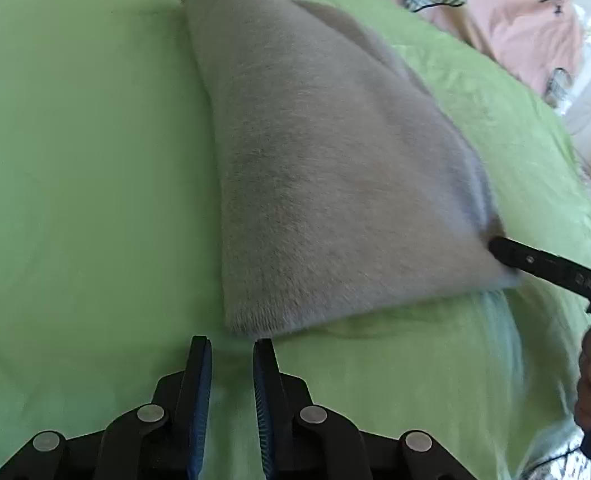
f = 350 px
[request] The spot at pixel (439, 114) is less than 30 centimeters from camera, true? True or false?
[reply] true
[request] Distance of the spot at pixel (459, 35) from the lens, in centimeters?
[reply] 59.4 centimeters
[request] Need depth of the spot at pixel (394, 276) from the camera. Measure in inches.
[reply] 5.7 inches
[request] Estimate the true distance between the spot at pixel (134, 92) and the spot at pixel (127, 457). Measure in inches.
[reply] 7.6 inches
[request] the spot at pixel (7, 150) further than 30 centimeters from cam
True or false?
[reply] false
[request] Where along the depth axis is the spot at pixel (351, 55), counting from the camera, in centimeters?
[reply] 19.1 centimeters
